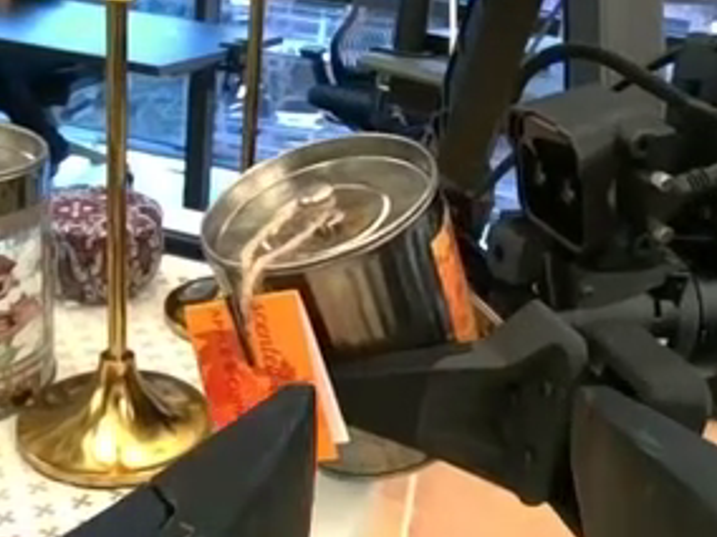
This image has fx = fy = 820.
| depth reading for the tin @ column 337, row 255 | 23.7 centimeters |
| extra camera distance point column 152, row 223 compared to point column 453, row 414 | 13.4 centimeters |
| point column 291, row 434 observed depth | 8.8 centimeters |
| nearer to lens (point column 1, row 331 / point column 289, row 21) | Point column 1, row 331 |
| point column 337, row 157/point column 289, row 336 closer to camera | Point column 289, row 336 |
